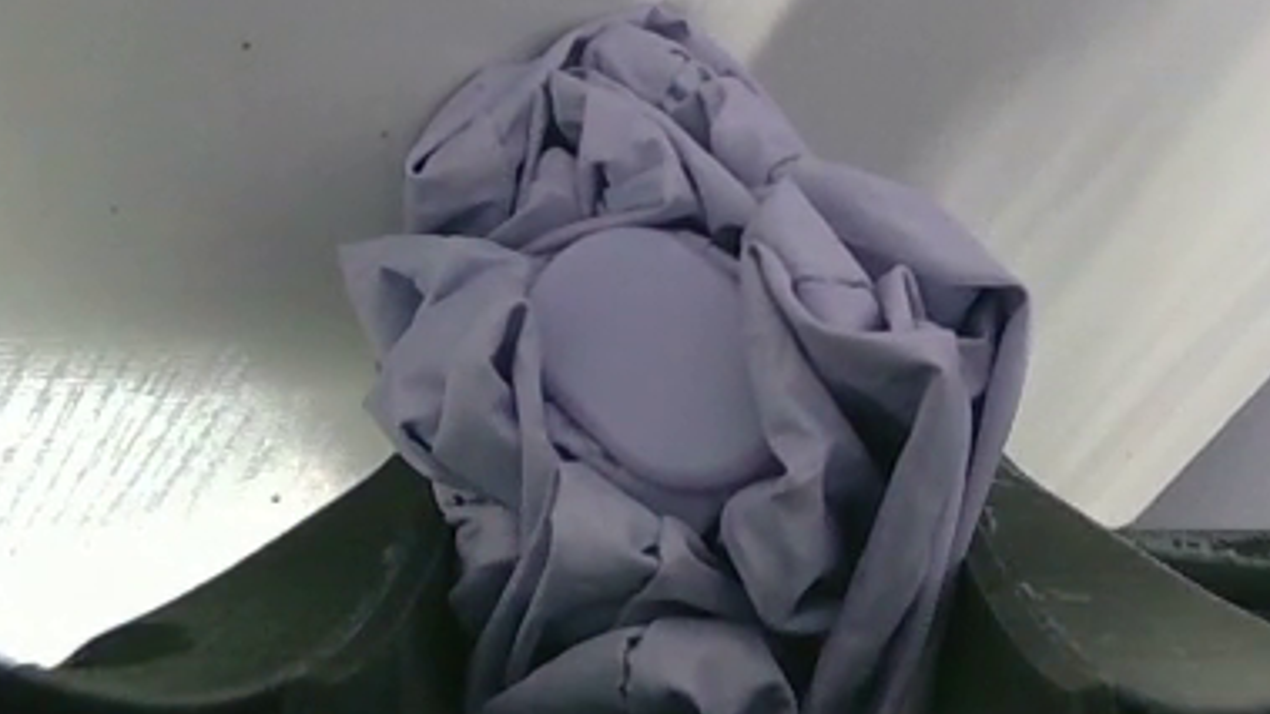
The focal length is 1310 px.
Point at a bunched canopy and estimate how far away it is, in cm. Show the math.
Location: (671, 403)
Edge pixels: (436, 497), (1028, 337)
Apparent size = sqrt((1028 - 436)^2 + (497 - 337)^2) = 613 px
Actual size: about 5.0 cm
Distance = focal length * actual size / apparent size = 1310 * 5.0 / 613 = 10.7 cm
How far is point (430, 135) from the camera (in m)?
0.119
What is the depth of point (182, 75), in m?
0.098
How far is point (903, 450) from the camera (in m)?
0.104
